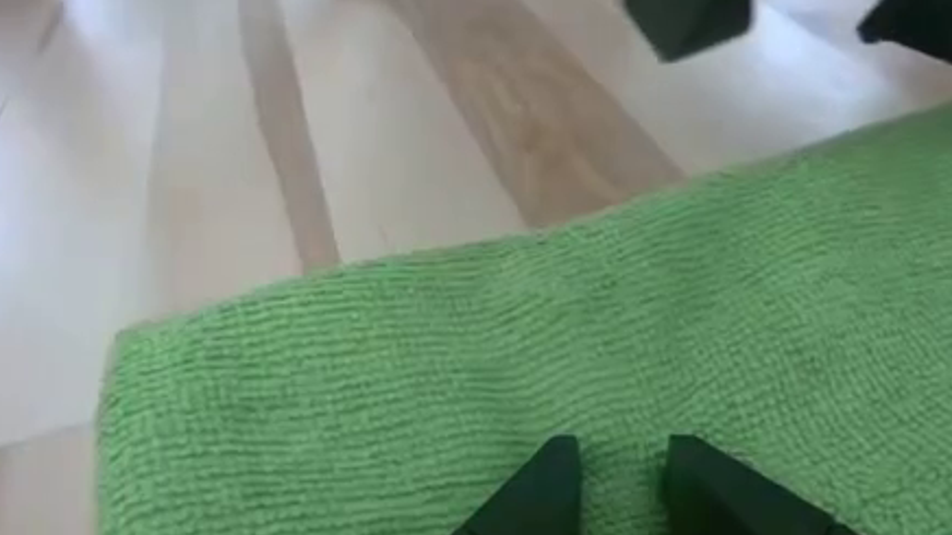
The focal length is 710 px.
Question: The green towel seen at (730, 359) relative to the end effector axis, up/down, as seen from the wrist camera, in cm?
Answer: up by 1.2 cm

Question: Operator check: the green towel seen at (730, 359) left or right of TCP?
Answer: right

Question: Determine the axial distance between the fingertips and the green towel seen at (730, 359). I need it in cm.
Answer: around 1.1 cm

